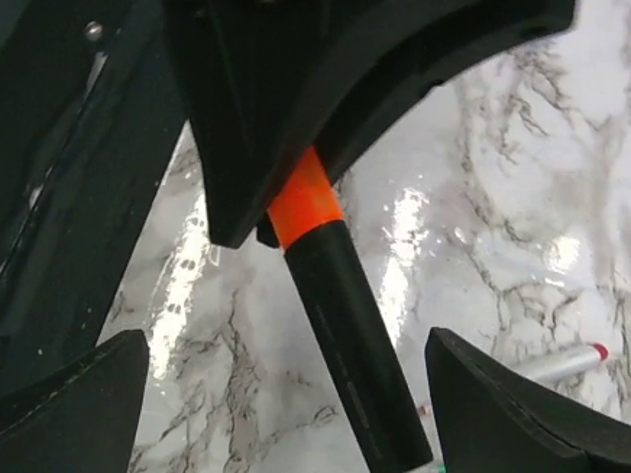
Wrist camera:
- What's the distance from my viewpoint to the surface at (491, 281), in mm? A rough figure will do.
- Approx. 321 millimeters
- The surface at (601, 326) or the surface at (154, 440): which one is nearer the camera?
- The surface at (154, 440)
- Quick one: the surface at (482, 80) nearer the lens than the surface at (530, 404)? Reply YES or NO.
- NO
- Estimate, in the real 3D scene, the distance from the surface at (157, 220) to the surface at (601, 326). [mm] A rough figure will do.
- Approx. 255 millimeters
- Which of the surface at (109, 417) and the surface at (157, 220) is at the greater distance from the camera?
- The surface at (157, 220)
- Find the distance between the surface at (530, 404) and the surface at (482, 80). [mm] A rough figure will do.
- Approx. 321 millimeters
